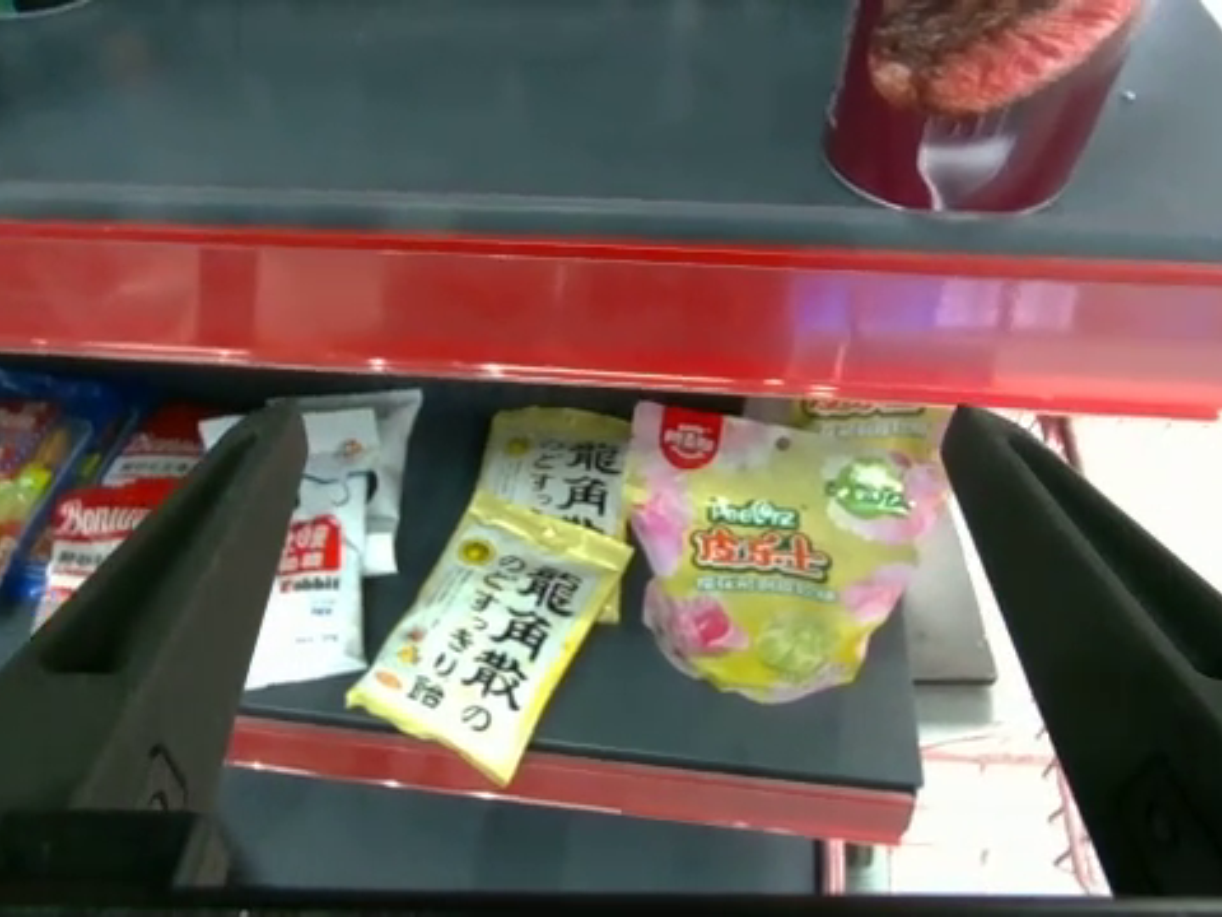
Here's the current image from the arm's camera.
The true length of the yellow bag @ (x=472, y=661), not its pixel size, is 18.5 cm.
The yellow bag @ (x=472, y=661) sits 56.8 cm from the camera.
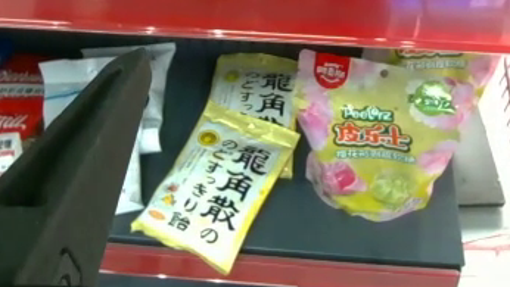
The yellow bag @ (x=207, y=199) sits 56.2 cm from the camera.
